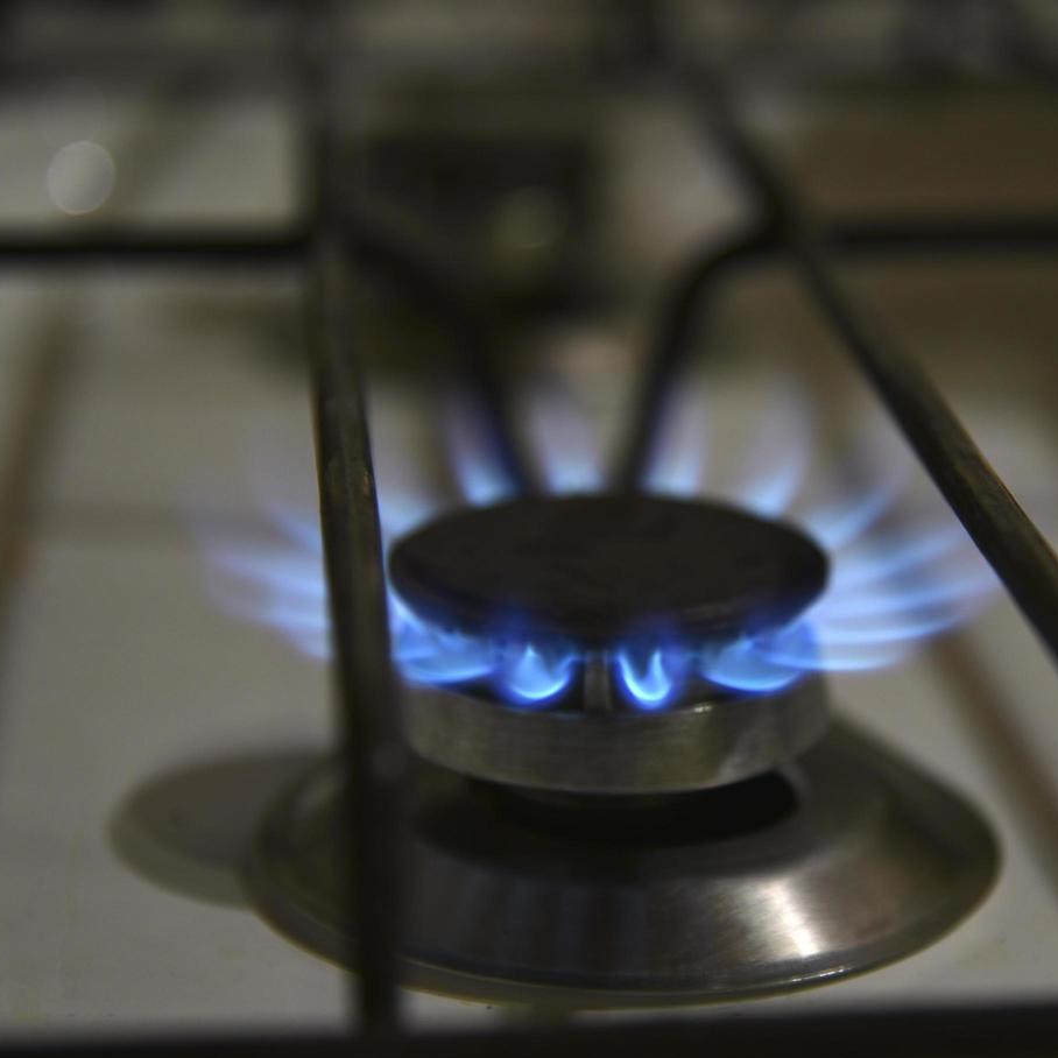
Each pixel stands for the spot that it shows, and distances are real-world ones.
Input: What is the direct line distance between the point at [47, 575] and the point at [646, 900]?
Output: Approximately 13.0cm.
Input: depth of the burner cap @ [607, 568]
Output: Approximately 36.5cm.
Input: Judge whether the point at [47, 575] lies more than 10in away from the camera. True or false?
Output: True.
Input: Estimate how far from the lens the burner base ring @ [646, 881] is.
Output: Approximately 34.9cm.
